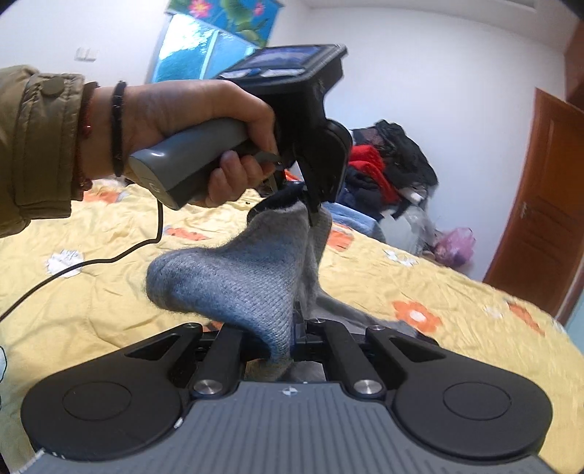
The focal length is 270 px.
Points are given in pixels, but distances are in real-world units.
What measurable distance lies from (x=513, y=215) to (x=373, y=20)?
8.081ft

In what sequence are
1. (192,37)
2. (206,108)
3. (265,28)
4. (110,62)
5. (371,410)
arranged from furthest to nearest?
(265,28) → (192,37) → (110,62) → (206,108) → (371,410)

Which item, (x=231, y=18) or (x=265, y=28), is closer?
(x=231, y=18)

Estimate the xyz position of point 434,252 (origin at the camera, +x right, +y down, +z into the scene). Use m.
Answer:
(1.149, 0.067, 1.915)

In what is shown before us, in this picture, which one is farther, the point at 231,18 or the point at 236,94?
the point at 231,18

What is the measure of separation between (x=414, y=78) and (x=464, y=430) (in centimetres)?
284.5

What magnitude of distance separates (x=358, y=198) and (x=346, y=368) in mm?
1809

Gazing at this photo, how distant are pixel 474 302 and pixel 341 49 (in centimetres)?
62.1

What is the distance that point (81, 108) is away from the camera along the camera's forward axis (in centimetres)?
10.3

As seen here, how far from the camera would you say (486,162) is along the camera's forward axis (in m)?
1.828

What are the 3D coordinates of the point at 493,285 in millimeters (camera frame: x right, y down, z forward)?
(1798, 369, 1862)

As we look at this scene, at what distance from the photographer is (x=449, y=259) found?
183.9 cm

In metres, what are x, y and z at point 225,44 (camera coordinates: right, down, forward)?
(-0.609, -1.928, 2.059)

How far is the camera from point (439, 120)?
2.008m

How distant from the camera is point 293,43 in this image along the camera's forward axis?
8.536 feet

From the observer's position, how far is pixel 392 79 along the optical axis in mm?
2168

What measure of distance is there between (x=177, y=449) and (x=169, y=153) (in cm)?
13.0

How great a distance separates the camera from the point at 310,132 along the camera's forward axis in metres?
0.194

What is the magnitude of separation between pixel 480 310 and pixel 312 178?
1.764 feet

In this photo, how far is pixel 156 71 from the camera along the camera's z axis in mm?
1728

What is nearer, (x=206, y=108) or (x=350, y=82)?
(x=206, y=108)

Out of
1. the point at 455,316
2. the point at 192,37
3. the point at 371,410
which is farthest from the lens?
the point at 192,37

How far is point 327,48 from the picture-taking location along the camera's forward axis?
0.178 meters
